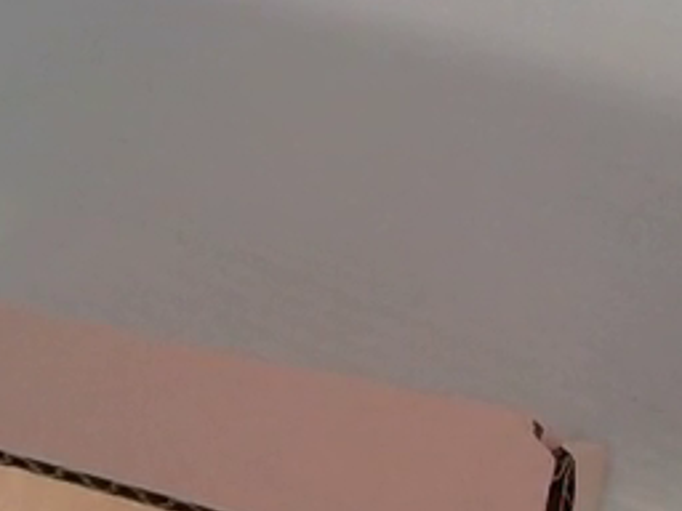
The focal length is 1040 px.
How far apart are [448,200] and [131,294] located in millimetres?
71

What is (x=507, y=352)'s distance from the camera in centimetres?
21.2

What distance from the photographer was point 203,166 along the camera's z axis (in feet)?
0.774

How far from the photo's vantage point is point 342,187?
228mm

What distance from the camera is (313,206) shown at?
0.228 meters

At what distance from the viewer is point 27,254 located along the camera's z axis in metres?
0.240

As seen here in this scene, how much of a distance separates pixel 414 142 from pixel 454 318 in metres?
0.040

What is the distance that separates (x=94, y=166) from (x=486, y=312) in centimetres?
9.3

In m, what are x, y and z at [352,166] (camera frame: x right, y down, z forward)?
(0.003, -0.019, 0.228)

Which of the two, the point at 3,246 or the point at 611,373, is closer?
the point at 611,373

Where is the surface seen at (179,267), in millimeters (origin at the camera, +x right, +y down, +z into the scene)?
(-34, 3, 232)

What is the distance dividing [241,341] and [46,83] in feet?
0.251

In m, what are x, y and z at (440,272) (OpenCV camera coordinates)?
(0.021, 0.004, 0.219)

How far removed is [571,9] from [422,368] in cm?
8.5

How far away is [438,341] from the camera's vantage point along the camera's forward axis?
216 millimetres

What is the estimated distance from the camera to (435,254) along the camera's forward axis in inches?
8.66

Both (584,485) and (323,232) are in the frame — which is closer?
(584,485)

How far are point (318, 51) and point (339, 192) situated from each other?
0.033 metres

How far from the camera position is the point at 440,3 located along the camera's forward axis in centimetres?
23.2

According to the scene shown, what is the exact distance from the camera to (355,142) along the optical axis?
0.229 meters
